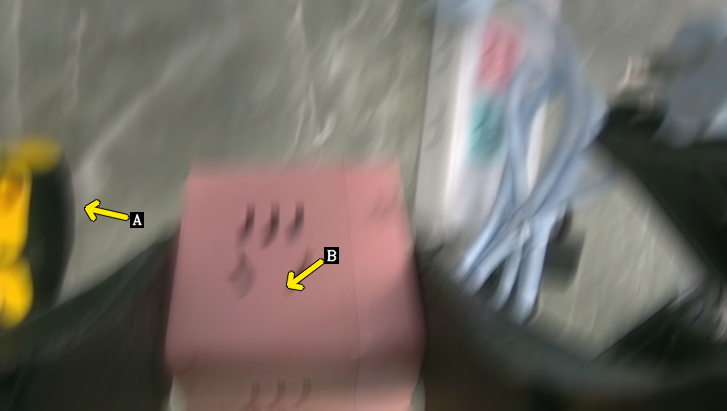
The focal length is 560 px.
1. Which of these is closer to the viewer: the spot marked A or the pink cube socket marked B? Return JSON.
{"answer": "pink cube socket marked B"}
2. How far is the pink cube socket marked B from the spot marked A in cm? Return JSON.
{"answer_cm": 14.1}
